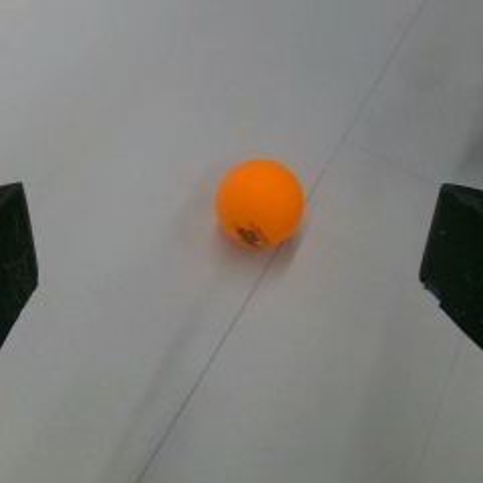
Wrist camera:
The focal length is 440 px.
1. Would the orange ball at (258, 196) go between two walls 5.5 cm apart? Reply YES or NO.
YES.
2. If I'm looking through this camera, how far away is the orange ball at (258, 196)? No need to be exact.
7 in.
